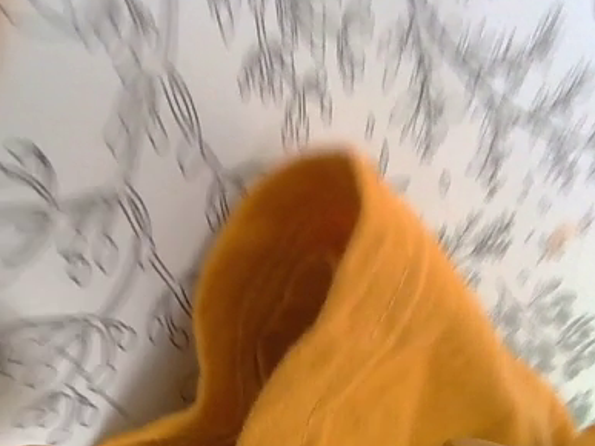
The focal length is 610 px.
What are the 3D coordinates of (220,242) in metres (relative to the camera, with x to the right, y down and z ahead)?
(-0.014, 0.004, 0.109)

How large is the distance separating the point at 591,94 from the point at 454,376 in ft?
0.32

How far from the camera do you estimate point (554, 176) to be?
0.598 feet

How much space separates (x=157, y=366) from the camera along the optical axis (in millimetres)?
111

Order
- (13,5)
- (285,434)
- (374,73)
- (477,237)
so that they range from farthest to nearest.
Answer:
(477,237), (374,73), (285,434), (13,5)

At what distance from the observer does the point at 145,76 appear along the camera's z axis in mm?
90

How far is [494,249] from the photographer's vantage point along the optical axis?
0.576 feet

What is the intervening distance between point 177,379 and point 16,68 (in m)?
0.07

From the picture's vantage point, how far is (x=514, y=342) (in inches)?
8.10

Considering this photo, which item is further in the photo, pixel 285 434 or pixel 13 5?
pixel 285 434

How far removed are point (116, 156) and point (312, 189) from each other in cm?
3.6

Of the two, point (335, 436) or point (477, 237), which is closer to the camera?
point (335, 436)

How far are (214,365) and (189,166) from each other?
0.04 m

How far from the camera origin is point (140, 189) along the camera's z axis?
96 mm

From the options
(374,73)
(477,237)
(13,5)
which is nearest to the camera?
(13,5)

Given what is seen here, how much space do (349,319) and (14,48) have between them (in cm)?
6.4

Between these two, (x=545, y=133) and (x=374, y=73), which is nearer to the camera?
(x=374, y=73)

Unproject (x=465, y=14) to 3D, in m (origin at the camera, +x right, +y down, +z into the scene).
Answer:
(0.035, -0.044, 0.133)

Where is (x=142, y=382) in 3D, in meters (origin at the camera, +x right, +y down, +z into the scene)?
(-0.029, 0.030, 0.109)

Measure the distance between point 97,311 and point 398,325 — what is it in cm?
5.2

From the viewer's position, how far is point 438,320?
11.7cm

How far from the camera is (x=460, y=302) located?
0.12 metres

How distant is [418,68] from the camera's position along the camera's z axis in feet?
0.42
